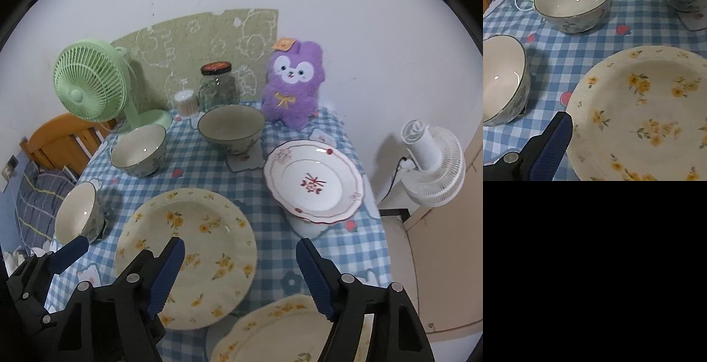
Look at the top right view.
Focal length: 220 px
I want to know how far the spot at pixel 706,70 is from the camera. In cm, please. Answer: About 24 centimeters.
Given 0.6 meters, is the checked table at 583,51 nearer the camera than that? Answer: Yes.
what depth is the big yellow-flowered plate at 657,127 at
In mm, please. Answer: About 244 millimeters.
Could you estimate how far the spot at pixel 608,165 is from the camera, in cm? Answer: About 22 centimeters.
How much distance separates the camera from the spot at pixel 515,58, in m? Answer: About 0.27 meters.
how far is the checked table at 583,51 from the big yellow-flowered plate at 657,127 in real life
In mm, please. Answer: About 161 millimeters.
